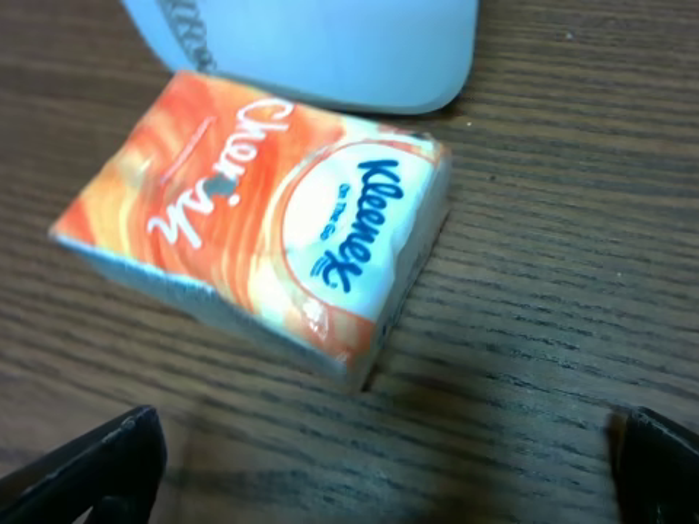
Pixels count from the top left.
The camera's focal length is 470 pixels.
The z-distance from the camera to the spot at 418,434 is 104 millimetres.
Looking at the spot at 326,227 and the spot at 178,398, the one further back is the spot at 178,398.
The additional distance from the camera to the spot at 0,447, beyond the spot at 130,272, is 21 millimetres.
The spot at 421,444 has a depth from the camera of 103 millimetres.
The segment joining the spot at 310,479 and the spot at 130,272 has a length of 59 millimetres.
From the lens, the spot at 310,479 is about 105 millimetres away.
